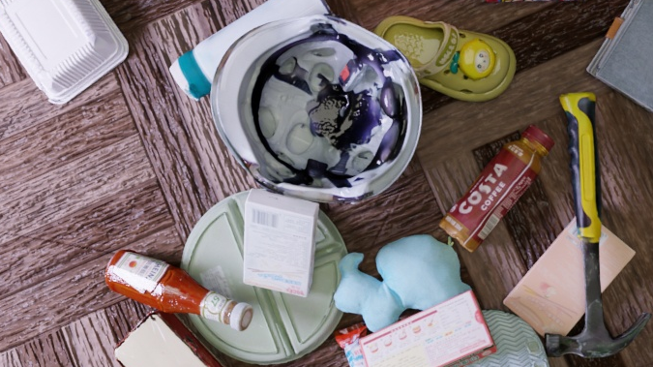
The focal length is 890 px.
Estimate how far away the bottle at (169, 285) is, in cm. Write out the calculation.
Edge pixels: (108, 263), (250, 321)
Actual size parallel to the image plane ≈ 19.5 cm
Size in the image = sqrt((250 - 108)^2 + (321 - 263)^2) = 153 px
Distance from the camera = focal length * actual size / size in the image = 890 * 19.5 / 153 = 113.4 cm
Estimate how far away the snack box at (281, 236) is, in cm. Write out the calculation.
Edge pixels: (282, 195), (282, 293)
Actual size parallel to the image plane ≈ 11.9 cm
Size in the image = 293 - 195 = 98 px
Distance from the camera = focal length * actual size / size in the image = 890 * 11.9 / 98 = 108.1 cm
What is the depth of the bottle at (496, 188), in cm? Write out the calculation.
Edge pixels: (544, 132), (454, 241)
Actual size parallel to the image plane ≈ 17.8 cm
Size in the image = sqrt((544 - 454)^2 + (241 - 132)^2) = 141 px
Distance from the camera = focal length * actual size / size in the image = 890 * 17.8 / 141 = 112.4 cm
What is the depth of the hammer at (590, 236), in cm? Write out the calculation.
Edge pixels: (592, 93), (575, 355)
Actual size parallel to the image plane ≈ 32.3 cm
Size in the image = sqrt((592 - 575)^2 + (355 - 93)^2) = 263 px
Distance from the camera = focal length * actual size / size in the image = 890 * 32.3 / 263 = 109.3 cm
